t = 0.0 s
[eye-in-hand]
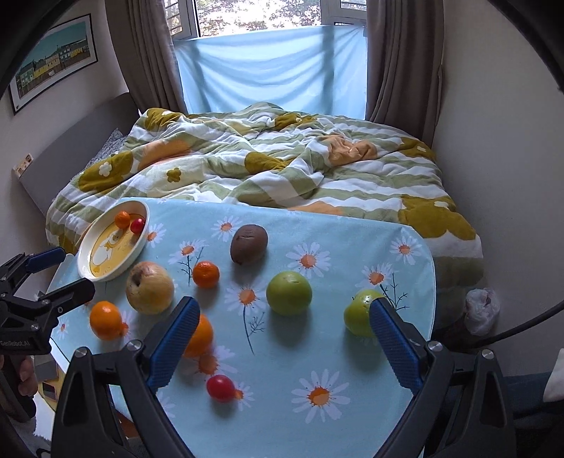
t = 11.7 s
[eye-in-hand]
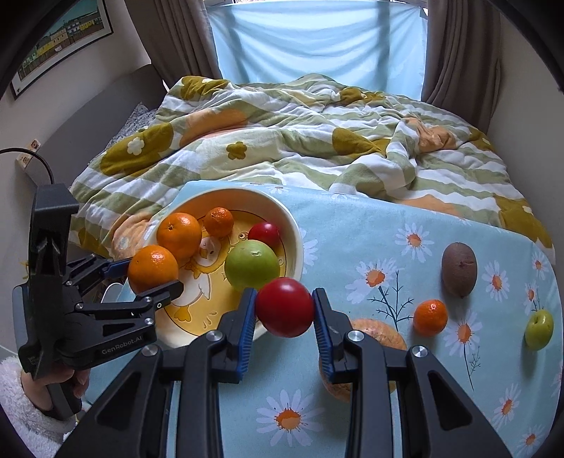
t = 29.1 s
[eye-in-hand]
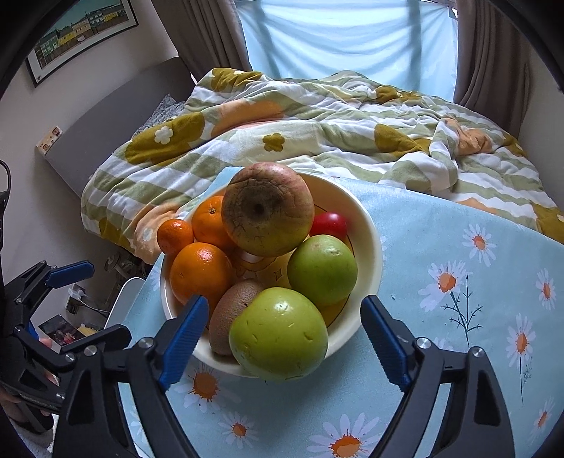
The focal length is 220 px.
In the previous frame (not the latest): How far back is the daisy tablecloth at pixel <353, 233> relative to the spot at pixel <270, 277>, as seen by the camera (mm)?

The daisy tablecloth at pixel <353, 233> is farther from the camera than the spot at pixel <270, 277> by 57 mm.

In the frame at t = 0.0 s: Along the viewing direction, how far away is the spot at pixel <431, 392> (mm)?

Measured from the camera, the spot at pixel <431, 392> is 43 mm away.

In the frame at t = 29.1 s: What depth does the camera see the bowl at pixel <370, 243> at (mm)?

As far as I can tell, the bowl at pixel <370, 243> is 164 mm from the camera.

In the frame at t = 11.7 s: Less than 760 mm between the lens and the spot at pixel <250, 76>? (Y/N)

N

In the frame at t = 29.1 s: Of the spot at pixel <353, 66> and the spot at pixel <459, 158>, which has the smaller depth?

In the comparison between the spot at pixel <353, 66> and the spot at pixel <459, 158>, the closer to the camera is the spot at pixel <459, 158>.

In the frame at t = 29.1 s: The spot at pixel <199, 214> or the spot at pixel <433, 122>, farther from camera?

Seen from the camera, of the spot at pixel <199, 214> and the spot at pixel <433, 122> the further one is the spot at pixel <433, 122>.

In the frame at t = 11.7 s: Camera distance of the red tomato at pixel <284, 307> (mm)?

The z-distance from the camera to the red tomato at pixel <284, 307> is 101 mm.

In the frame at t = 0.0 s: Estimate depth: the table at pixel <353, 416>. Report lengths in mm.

The camera sees the table at pixel <353, 416> at a depth of 171 mm.

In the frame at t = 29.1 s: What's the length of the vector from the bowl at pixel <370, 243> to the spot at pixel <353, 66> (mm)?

The distance separating the bowl at pixel <370, 243> and the spot at pixel <353, 66> is roughly 1355 mm.

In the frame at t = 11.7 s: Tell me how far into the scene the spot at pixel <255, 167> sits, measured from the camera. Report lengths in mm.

The spot at pixel <255, 167> appears at a camera distance of 616 mm.

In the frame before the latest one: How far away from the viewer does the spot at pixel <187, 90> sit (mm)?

The z-distance from the camera to the spot at pixel <187, 90> is 763 mm.

